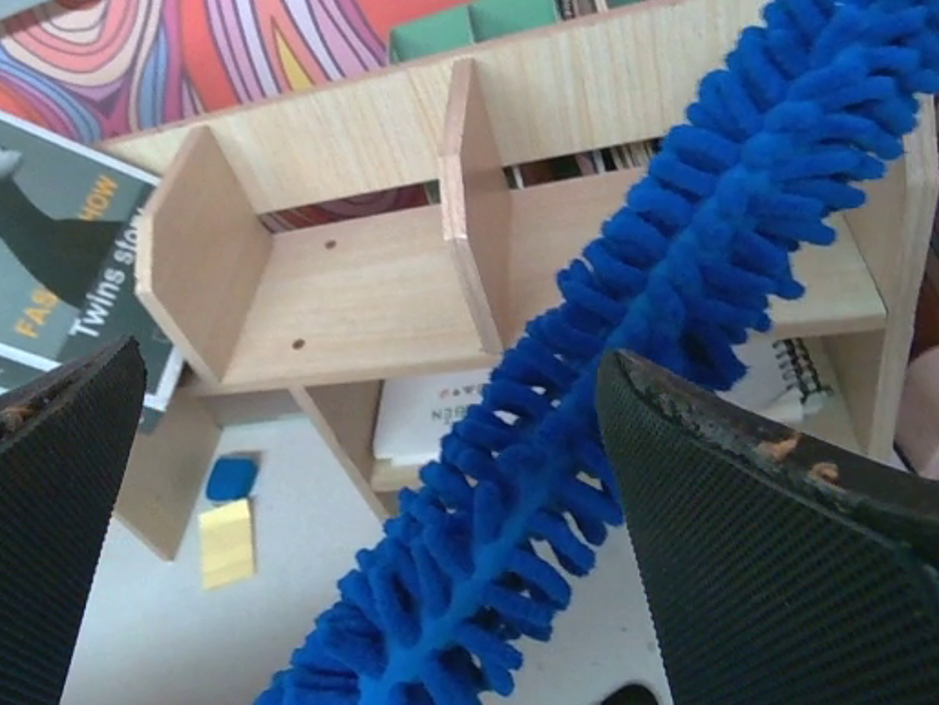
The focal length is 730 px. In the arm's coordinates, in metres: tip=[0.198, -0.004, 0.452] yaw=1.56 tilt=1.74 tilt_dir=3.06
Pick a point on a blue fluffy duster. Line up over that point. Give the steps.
Blue fluffy duster: pixel (810, 106)
Spot straight below the gripper: (489, 581)
Error right in the image ≈ 0.126 m
Error up in the image ≈ 0.094 m
Image right, in the arm's axes = (cos(yaw), sin(yaw)) = (cos(1.56), sin(1.56)) = (0.011, 1.000)
Image up, in the arm's axes = (-sin(yaw), cos(yaw)) = (-1.000, 0.011)
Move = error right * image right + error up * image up = 0.126 * (0.011, 1.000) + 0.094 * (-1.000, 0.011) = (-0.093, 0.127) m
Goal = tip + move = (0.198, -0.004) + (-0.093, 0.127) = (0.105, 0.123) m
Distance to move = sqrt((-0.093)^2 + 0.127^2) = 0.157 m
Already lined up (within 0.02 m)? 0.157 >= 0.02, so no
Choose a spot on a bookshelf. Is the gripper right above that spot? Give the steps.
Bookshelf: pixel (315, 313)
Spot straight below the gripper: (489, 581)
Error right in the image ≈ -0.114 m
Error up in the image ≈ 0.249 m
Image right, in the arm's axes = (cos(yaw), sin(yaw)) = (cos(1.56), sin(1.56)) = (0.011, 1.000)
Image up, in the arm's axes = (-sin(yaw), cos(yaw)) = (-1.000, 0.011)
Move = error right * image right + error up * image up = -0.114 * (0.011, 1.000) + 0.249 * (-1.000, 0.011) = (-0.250, -0.111) m
Goal = tip + move = (0.198, -0.004) + (-0.250, -0.111) = (-0.052, -0.115) m
Distance to move = sqrt((-0.250)^2 + (-0.111)^2) = 0.274 m
Lined up (within 0.02 m)? 0.274 >= 0.02, so no
